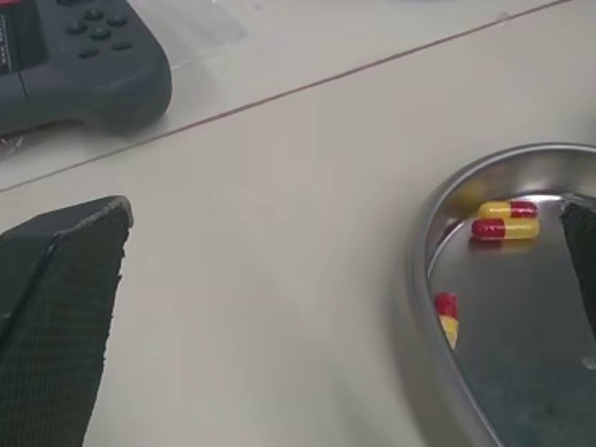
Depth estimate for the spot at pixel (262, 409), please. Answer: 183 mm.
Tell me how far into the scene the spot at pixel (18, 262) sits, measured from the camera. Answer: 70 mm.
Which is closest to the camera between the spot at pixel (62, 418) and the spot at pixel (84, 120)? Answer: The spot at pixel (62, 418).
